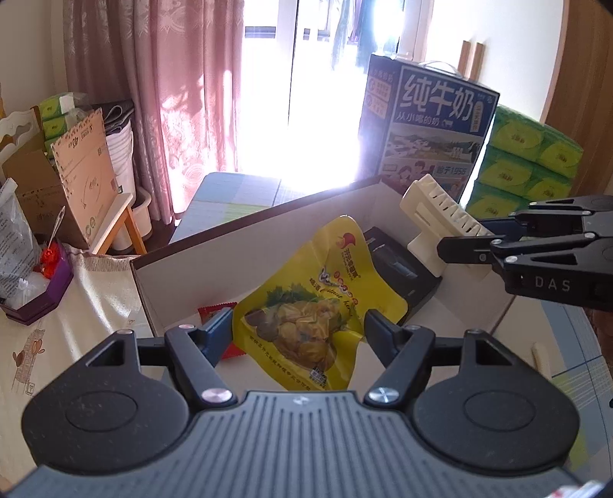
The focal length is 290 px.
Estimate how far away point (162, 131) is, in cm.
123.7
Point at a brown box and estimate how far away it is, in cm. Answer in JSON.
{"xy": [86, 185], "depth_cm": 79.2}
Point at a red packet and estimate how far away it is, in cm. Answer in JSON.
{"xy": [203, 310], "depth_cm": 31.4}
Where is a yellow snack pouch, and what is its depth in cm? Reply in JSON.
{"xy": [299, 325], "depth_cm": 14.5}
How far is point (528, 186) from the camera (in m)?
0.458
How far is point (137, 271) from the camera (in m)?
0.234
